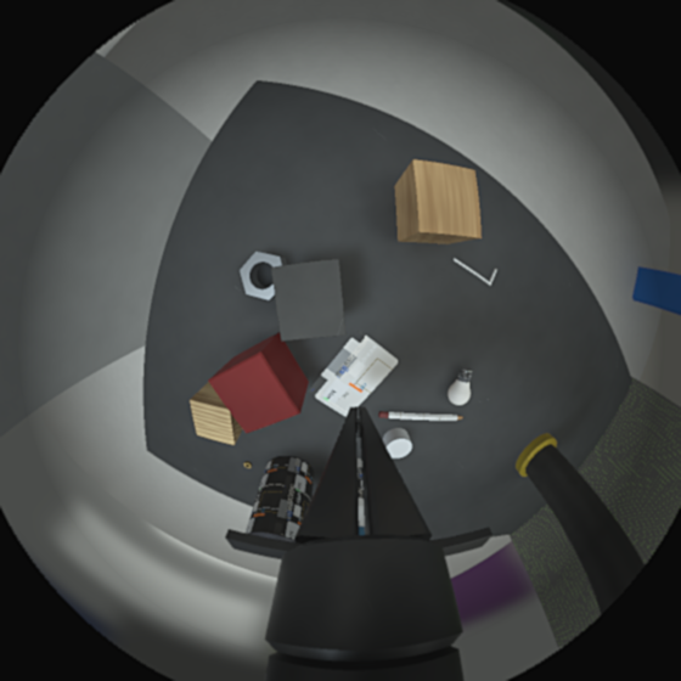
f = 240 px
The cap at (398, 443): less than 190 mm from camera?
no
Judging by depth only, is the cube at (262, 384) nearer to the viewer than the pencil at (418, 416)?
yes
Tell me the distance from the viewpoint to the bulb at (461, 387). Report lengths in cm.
Its depth is about 22.3 cm.
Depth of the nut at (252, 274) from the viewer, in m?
0.197 m.
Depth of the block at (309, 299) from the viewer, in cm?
Close to 14.9 cm.
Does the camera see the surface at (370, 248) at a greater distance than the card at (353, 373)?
no
